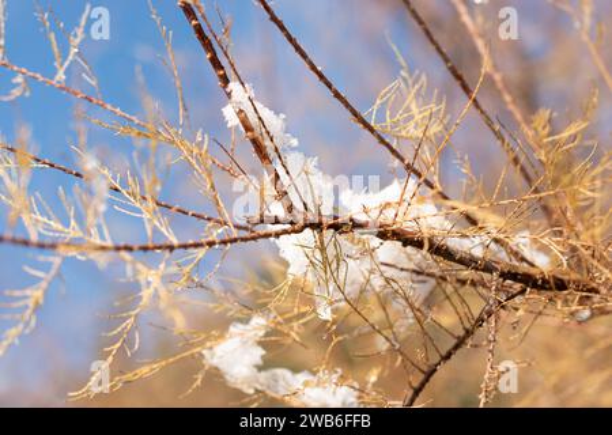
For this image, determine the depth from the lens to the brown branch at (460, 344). 36.6 cm.
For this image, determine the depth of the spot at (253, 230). 31.2 cm.
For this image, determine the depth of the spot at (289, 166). 33.6 cm.
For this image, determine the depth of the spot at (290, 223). 31.5 cm.
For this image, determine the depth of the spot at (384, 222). 32.5 cm.
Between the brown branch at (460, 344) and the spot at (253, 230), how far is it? 10.0 cm.
